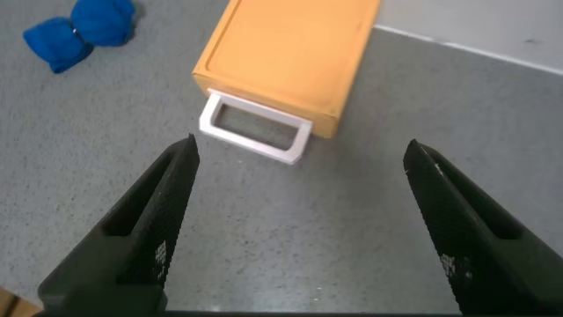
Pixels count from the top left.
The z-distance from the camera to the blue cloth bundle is 44.7 cm.
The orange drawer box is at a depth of 36.3 cm.
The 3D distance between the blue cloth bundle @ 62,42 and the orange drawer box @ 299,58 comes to 38.2 cm.
